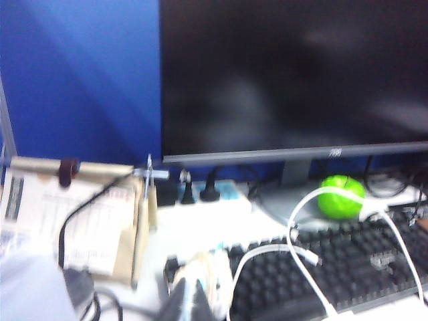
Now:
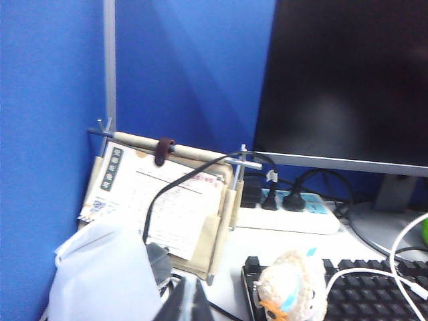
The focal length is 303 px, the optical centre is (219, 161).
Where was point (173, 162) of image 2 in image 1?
[80, 180]
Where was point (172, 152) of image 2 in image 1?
[77, 173]
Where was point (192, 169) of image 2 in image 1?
[101, 185]
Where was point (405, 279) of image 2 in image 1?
[301, 249]
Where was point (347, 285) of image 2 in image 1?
[253, 265]
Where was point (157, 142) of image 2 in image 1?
[59, 164]
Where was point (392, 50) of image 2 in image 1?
[271, 53]
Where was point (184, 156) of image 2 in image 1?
[90, 175]
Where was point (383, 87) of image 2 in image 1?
[268, 86]
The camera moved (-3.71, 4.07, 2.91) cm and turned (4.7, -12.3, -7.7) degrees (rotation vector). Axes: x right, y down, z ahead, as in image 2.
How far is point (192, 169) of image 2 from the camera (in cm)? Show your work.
In image 1: (101, 185)
Lens distortion: small
Corrected for the turn = (101, 185) rotated by (-4.7, 12.3, 7.7) degrees = (167, 197)
Disparity in y = 197 − 169 = 28 px
Pixels from centre = 197 − 161 = 36 px
Depth = (focal length × move down − pixels from centre × move ahead) / disparity = (303 × 4.07 − 36 × 2.91) / 28 = (1233.21 − 104.76) / 28 = 1128.45 / 28 = 40.3 cm
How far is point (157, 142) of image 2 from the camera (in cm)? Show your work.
In image 1: (59, 164)
Lens distortion: small
Corrected for the turn = (59, 164) rotated by (-4.7, 12.3, 7.7) degrees = (134, 172)
Disparity in y = 172 − 142 = 30 px
Pixels from centre = 172 − 161 = 11 px
Depth = (focal length × move down − pixels from centre × move ahead) / disparity = (303 × 4.07 − 11 × 2.91) / 30 = (1233.21 − 32.01) / 30 = 1201.2 / 30 = 40.0 cm
